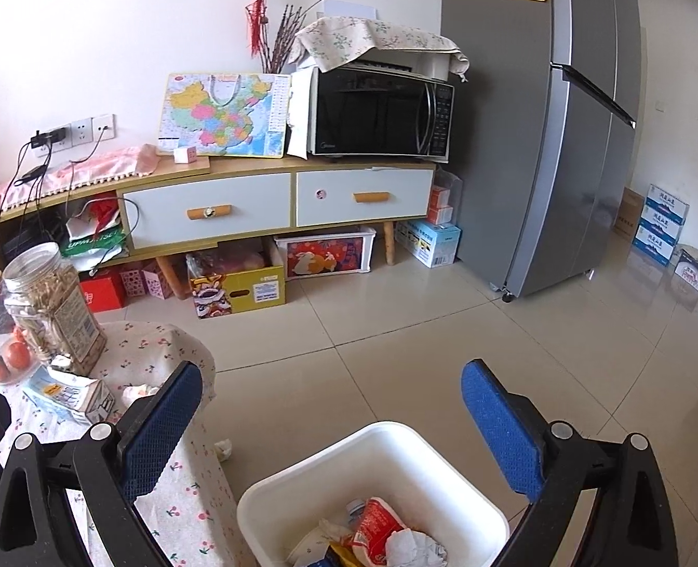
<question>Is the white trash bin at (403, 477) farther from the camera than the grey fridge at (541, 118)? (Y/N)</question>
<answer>N</answer>
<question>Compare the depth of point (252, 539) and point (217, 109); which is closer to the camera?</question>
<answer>point (252, 539)</answer>
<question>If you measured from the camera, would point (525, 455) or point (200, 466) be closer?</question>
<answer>point (525, 455)</answer>
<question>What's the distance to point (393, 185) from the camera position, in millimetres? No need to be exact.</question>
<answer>994</answer>
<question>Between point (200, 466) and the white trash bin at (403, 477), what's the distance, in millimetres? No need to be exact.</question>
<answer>259</answer>
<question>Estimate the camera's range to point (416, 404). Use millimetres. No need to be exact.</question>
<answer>694</answer>
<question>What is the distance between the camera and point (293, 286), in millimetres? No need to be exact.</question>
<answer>1049</answer>
